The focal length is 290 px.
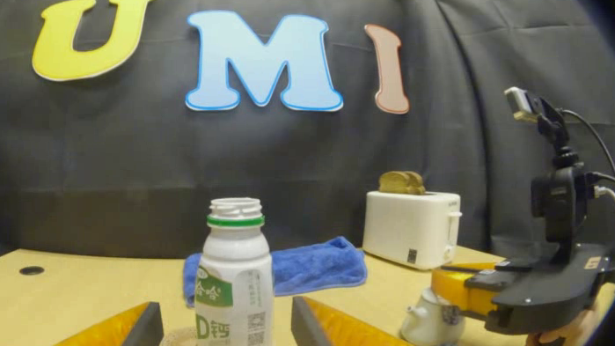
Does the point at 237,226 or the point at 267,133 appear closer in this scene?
the point at 237,226

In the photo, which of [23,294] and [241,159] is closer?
[23,294]

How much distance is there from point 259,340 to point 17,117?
74.9 centimetres

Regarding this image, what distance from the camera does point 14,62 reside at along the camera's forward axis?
371 millimetres

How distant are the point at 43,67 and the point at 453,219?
3.414 feet

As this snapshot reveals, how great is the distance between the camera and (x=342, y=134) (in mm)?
708

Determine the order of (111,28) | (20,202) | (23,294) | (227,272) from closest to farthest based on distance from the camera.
(227,272)
(23,294)
(20,202)
(111,28)

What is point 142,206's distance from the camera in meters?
0.524

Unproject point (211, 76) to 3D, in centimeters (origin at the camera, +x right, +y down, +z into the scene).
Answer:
(-20.5, -25.5, 57.9)

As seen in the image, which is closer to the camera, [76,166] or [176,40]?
[76,166]

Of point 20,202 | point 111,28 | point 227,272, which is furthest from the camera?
point 111,28

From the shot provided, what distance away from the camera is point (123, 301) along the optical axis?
32.7 centimetres

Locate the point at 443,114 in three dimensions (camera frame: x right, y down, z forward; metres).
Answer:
(0.482, -0.218, 0.868)

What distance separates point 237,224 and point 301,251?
1.368ft

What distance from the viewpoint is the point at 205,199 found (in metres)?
0.576

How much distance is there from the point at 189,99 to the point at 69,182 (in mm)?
352

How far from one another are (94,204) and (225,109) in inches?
15.30

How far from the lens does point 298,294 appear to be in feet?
1.444

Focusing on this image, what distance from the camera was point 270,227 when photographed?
0.634 meters

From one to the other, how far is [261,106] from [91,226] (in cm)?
50.8

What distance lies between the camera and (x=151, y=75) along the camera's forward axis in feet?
1.739

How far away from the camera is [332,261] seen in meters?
0.515

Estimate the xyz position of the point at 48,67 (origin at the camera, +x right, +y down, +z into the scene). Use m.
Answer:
(-0.597, -0.317, 0.419)
